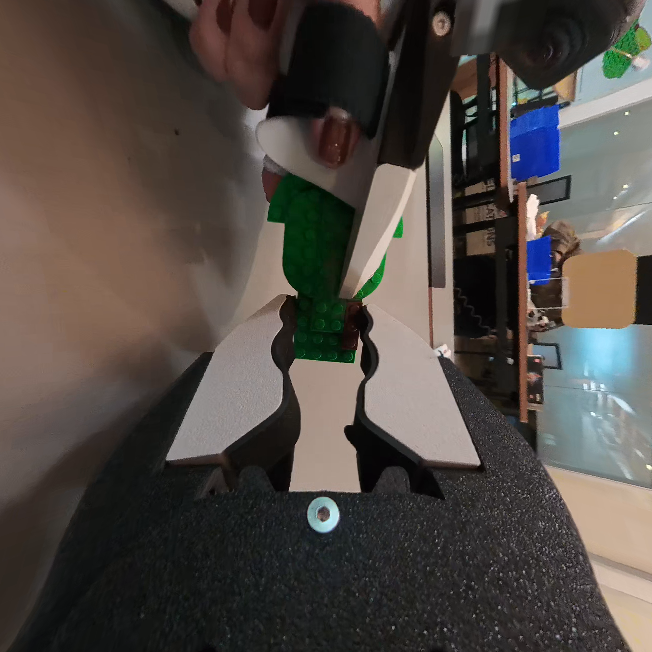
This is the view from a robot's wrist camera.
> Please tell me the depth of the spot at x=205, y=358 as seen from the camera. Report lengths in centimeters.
9.0 centimeters.
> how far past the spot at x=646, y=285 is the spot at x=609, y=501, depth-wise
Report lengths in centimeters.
180.8 centimeters.
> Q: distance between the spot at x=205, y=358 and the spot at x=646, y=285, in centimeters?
171.6 centimeters.
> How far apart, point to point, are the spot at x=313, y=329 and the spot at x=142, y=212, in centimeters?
8.5 centimeters.
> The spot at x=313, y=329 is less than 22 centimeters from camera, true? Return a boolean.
True
